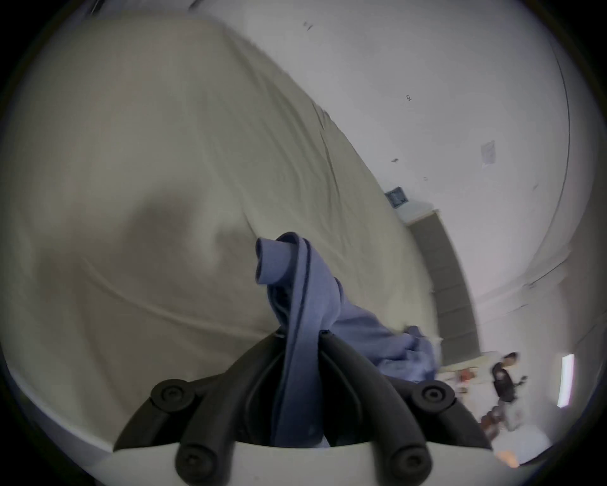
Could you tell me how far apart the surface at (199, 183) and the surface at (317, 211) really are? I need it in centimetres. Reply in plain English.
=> Between the surface at (199, 183) and the surface at (317, 211), the distance is 17.7 cm.
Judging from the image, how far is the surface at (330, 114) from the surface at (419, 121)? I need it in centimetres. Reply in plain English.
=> As the crow flies, the surface at (330, 114) to the surface at (419, 121) is 56.0 cm.
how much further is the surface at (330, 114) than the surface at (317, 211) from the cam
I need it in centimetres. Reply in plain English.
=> The distance from the camera to the surface at (330, 114) exceeds that to the surface at (317, 211) by 59.3 cm.
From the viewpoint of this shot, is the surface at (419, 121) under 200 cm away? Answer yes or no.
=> yes
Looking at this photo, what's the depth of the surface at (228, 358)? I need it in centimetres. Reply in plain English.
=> The distance between the lens and the surface at (228, 358) is 10.6 cm.
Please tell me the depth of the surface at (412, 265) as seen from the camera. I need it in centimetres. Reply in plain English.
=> The surface at (412, 265) lies at roughly 85.0 cm from the camera.
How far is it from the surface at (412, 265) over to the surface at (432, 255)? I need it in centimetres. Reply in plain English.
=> Measured point to point, the surface at (412, 265) and the surface at (432, 255) are 45.2 cm apart.
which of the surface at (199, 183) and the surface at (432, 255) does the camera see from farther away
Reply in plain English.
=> Between the surface at (432, 255) and the surface at (199, 183), the one that lies farther from the camera is the surface at (432, 255).
